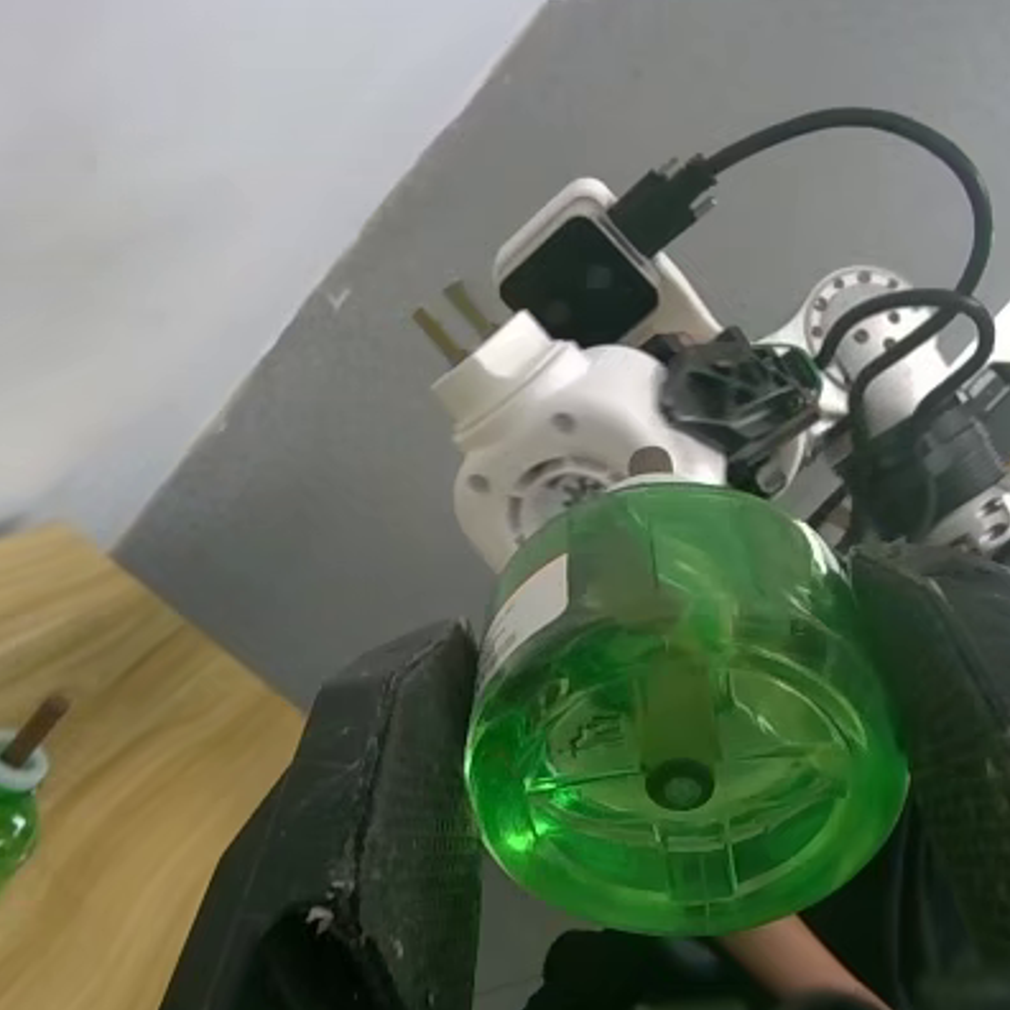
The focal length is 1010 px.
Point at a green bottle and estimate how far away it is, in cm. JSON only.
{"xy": [684, 763], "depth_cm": 9.8}
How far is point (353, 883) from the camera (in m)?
0.065
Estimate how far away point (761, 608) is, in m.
0.094
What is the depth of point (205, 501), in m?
0.734
